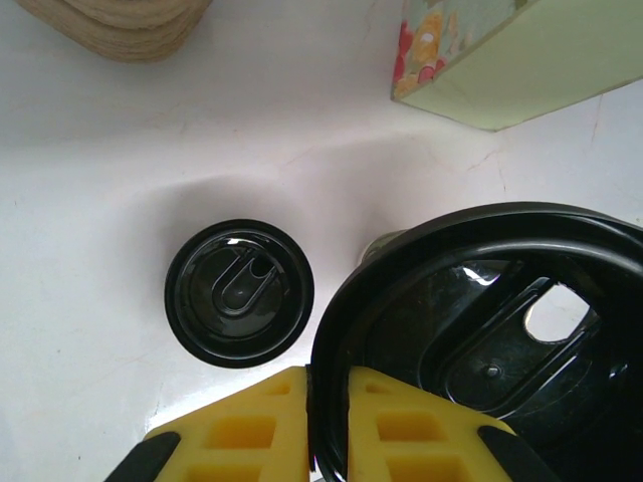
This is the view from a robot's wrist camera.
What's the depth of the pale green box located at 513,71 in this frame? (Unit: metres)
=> 0.252
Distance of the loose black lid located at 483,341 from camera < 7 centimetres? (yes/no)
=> No.
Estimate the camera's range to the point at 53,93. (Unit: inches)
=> 9.9
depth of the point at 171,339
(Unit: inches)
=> 10.9
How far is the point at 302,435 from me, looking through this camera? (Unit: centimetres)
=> 6.4
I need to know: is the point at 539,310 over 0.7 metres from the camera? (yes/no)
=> No.
